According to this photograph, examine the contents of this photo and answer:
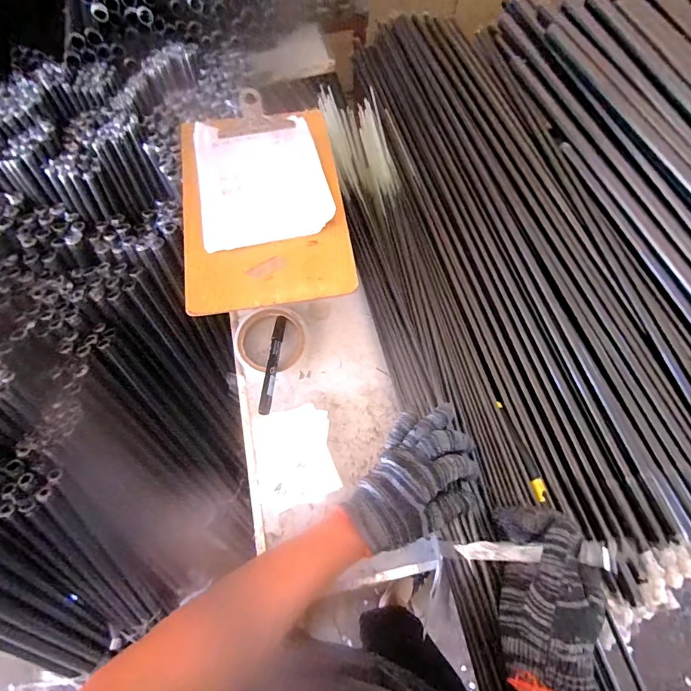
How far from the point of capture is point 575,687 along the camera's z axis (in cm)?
28.2

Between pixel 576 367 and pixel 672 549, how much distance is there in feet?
0.67

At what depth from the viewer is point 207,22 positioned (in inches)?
27.93

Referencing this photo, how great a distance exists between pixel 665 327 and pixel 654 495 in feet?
0.70

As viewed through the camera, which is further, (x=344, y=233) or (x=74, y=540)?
(x=74, y=540)

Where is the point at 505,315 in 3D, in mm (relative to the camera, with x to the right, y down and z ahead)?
(211, -39, 517)

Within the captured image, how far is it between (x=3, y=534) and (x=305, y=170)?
60.2cm

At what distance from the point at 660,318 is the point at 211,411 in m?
0.80

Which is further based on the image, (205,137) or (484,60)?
(484,60)

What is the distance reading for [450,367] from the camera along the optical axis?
0.49 m

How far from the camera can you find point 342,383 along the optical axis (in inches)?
20.36

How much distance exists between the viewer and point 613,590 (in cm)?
41.0

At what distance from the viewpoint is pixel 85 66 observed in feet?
2.11

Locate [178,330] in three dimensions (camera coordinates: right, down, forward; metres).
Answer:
(-0.322, -0.029, 0.752)

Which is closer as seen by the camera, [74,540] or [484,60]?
[74,540]

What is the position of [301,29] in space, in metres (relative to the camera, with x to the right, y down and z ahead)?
(-0.091, -0.653, 0.809)

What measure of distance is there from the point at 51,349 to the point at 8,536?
0.26m

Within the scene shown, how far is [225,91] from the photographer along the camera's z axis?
67.4 centimetres

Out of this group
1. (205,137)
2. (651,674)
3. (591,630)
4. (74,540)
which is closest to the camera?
(591,630)

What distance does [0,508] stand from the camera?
50.8cm

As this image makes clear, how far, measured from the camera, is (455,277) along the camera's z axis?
1.804 feet

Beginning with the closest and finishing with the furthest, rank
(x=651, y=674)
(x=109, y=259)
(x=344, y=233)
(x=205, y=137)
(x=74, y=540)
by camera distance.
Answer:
(x=344, y=233) < (x=205, y=137) < (x=74, y=540) < (x=109, y=259) < (x=651, y=674)

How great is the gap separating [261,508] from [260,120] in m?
0.49
